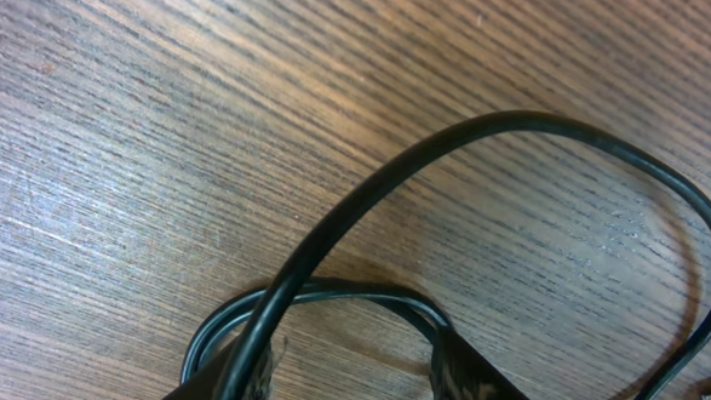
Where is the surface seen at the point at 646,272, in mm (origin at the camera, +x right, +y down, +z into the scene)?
(81, 20, 107)

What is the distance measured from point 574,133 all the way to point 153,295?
11.7 cm

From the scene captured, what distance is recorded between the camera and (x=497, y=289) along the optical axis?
109 mm

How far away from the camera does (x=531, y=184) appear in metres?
0.098

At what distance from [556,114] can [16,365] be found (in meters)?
0.167

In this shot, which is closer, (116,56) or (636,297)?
(116,56)

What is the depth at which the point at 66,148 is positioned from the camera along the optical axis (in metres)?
0.094

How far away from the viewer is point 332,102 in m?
0.090

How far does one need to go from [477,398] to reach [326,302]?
5.5cm

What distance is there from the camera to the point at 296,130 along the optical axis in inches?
3.64

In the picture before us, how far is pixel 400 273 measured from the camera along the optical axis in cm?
10.6

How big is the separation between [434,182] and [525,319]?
5.1cm

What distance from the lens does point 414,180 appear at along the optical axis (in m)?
0.097

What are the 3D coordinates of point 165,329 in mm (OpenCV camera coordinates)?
(-55, 37, 113)

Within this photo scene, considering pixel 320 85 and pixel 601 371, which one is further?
pixel 601 371

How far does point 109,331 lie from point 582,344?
14.0cm

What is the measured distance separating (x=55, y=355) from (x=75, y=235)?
0.043 meters

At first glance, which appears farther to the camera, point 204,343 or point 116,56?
point 204,343

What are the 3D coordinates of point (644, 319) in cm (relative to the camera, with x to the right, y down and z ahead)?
(8.5, 3.5, 11.3)

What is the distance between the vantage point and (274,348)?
0.115 m

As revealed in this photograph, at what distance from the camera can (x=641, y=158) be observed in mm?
95
